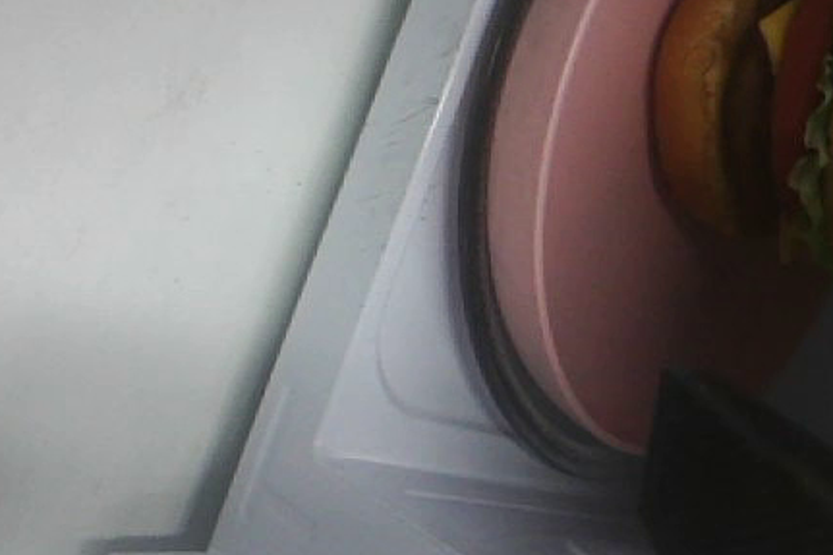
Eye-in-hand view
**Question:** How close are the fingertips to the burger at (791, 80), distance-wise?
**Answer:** The fingertips are 21.7 centimeters from the burger at (791, 80).

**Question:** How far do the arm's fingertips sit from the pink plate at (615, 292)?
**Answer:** The pink plate at (615, 292) is 23.0 centimeters away.

